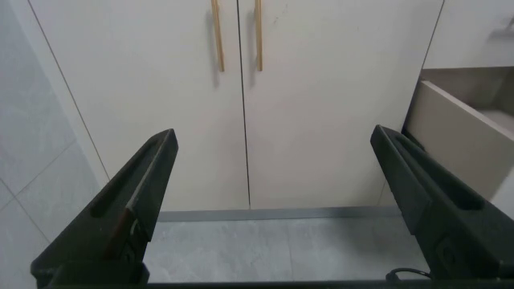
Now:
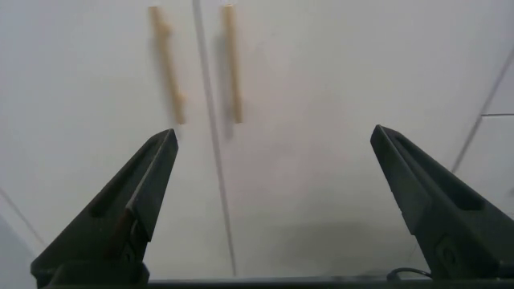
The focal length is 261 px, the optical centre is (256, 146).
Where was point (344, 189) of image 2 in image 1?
[330, 126]
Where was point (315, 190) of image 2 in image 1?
[310, 126]
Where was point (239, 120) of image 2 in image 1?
[261, 69]
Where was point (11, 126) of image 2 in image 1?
[108, 72]
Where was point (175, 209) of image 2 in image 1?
[210, 141]
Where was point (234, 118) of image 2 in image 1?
[258, 67]
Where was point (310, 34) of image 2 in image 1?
[307, 11]
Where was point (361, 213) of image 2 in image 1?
[343, 148]
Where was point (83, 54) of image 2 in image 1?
[166, 23]
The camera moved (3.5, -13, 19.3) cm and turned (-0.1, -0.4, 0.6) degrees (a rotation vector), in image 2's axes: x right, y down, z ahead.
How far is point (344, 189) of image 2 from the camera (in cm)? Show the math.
Same point in image 1: (330, 126)
Lens distortion: small
Corrected for the turn = (330, 126) rotated by (0.1, 0.4, -0.6) degrees = (332, 125)
Disparity in y = 125 - 189 = -64 px
Pixels from centre = 125 - 146 = -21 px
Depth = (focal length × move down - pixels from centre × move ahead) / disparity = (261 × (-13) - (-21) × 19.3) / (-64) = (-3393 - (-405.3)) / (-64) = -2987.7 / (-64) = 46.7 cm
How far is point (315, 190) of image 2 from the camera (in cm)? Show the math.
Same point in image 1: (310, 126)
Lens distortion: small
Corrected for the turn = (310, 126) rotated by (0.1, 0.4, -0.6) degrees = (312, 125)
Disparity in y = 125 - 190 = -65 px
Pixels from centre = 125 - 146 = -21 px
Depth = (focal length × move down - pixels from centre × move ahead) / disparity = (261 × (-13) - (-21) × 19.3) / (-65) = (-3393 - (-405.3)) / (-65) = -2987.7 / (-65) = 46.0 cm
